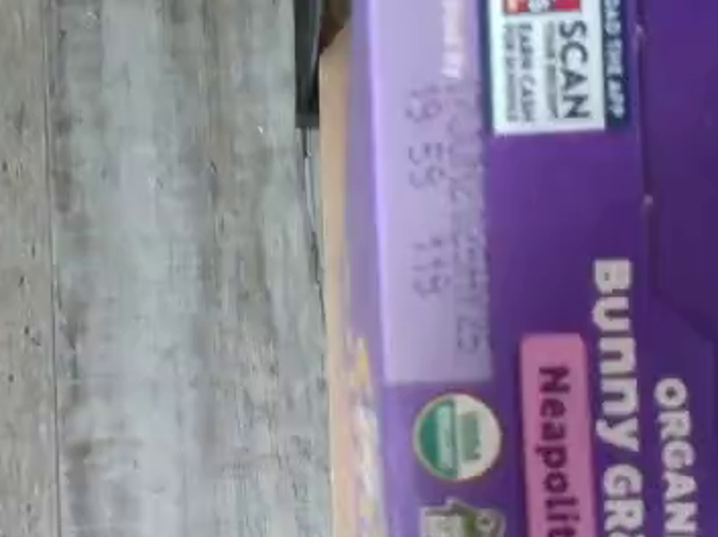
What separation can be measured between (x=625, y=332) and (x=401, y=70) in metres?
0.039

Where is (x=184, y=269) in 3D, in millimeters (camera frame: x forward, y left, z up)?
(411, 59, 0)

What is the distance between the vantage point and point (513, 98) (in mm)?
141

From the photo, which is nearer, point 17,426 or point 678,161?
point 678,161

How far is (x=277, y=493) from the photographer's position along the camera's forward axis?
408mm

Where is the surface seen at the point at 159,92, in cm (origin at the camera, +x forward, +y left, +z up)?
(41.4, 6.8, 6.0)

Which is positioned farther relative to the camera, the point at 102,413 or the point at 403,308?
the point at 102,413

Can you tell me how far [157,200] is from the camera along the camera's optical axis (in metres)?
0.412

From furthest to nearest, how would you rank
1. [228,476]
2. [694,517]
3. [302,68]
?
[228,476] > [302,68] > [694,517]

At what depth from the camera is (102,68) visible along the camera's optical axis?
0.413 m

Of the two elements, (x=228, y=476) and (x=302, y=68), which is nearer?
(x=302, y=68)

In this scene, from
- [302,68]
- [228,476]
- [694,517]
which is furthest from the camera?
[228,476]

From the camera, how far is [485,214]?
140 millimetres

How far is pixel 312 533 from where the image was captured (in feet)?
1.340

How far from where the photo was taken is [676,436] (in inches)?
5.47

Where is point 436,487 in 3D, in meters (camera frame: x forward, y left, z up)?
(0.138, -0.009, -0.025)

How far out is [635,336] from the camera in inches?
5.49

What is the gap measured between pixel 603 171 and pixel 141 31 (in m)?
0.301

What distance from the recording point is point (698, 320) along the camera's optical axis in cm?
14.0

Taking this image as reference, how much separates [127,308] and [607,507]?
291mm

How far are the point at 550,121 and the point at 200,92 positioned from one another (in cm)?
28.9

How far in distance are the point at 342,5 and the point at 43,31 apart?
0.137 metres

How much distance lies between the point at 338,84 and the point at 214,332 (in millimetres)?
108
